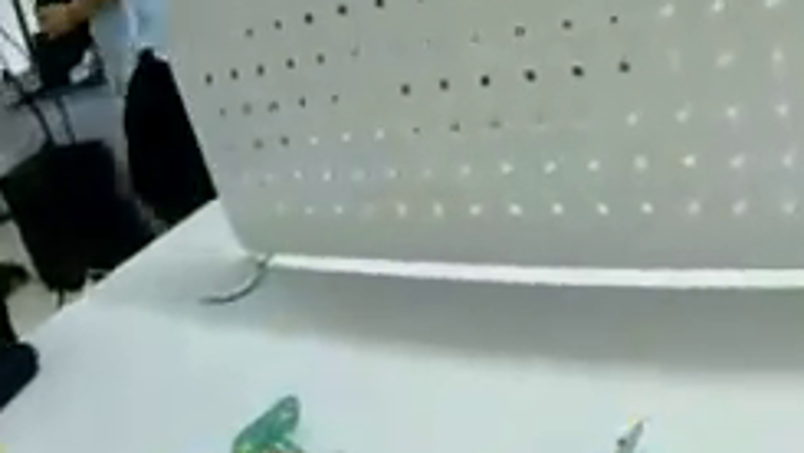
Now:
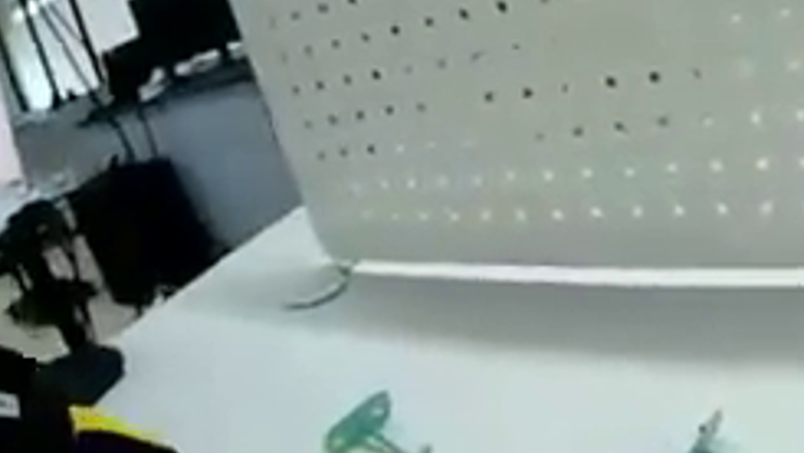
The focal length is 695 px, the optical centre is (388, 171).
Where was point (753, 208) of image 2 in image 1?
[679, 207]
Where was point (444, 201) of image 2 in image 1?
[360, 195]
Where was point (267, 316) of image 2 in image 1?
[184, 312]
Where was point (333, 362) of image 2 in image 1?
[245, 362]
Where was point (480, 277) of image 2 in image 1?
[398, 272]
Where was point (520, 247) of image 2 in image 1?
[438, 243]
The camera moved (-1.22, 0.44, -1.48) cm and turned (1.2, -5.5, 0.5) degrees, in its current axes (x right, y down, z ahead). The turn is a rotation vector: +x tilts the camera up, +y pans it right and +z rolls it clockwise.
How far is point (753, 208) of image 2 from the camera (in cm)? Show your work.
Match in image 1: (679, 207)
Lens distortion: too large to triangulate
Depth by eye ≈ 33.8 cm
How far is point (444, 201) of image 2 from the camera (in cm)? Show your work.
Match in image 1: (360, 195)
Lens distortion: small
Without the rotation = (360, 195) rotated by (-1.2, 5.5, -0.5) degrees = (427, 210)
Parallax in x = 427 − 444 = -17 px
Pixels from centre = 427 − 388 = 39 px
Depth = (focal length × move right − pixels from centre × move ahead) / parallax = (695 × (-1.22) − 39 × (-1.48)) / (-17) = (-847.9 − (-57.72)) / (-17) = -790.18 / (-17) = 46.5 cm
